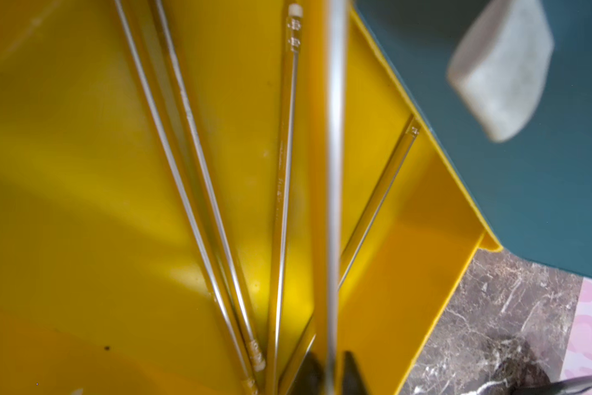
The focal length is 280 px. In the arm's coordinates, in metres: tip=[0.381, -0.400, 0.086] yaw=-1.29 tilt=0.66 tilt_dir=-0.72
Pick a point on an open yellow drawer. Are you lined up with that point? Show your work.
Open yellow drawer: at (45, 175)
Going straight down, the gripper lands at: (261, 295)
Gap right in the picture: about -0.078 m
Gap up in the picture: about 0.060 m
Picture right, in the arm's axes = (cos(yaw), sin(yaw)) = (cos(-1.29), sin(-1.29)) = (0.277, -0.961)
Picture up, in the arm's axes = (-sin(yaw), cos(yaw)) = (0.961, 0.277)
Move = gap right * picture right + gap up * picture up = -0.078 * (0.277, -0.961) + 0.060 * (0.961, 0.277) = (0.036, 0.092) m
Goal = tip + move = (0.381, -0.400) + (0.036, 0.092) = (0.417, -0.308) m
Distance to move = sqrt(0.036^2 + 0.092^2) = 0.099 m
Lined up (within 0.02 m)? 0.099 >= 0.02, so no
